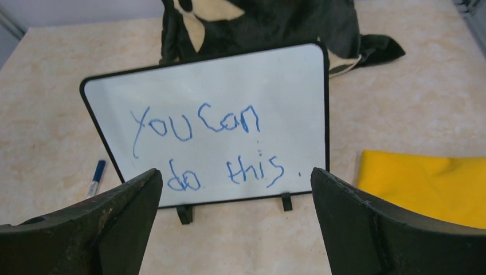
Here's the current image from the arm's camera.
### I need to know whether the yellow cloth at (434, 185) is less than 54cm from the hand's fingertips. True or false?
True.

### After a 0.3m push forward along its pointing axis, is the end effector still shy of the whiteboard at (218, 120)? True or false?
False.

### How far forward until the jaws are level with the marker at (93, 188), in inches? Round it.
5in.

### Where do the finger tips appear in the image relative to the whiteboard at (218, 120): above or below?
Below.

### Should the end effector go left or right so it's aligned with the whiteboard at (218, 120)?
Left.

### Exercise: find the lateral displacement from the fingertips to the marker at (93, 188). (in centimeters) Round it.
26cm to the left.

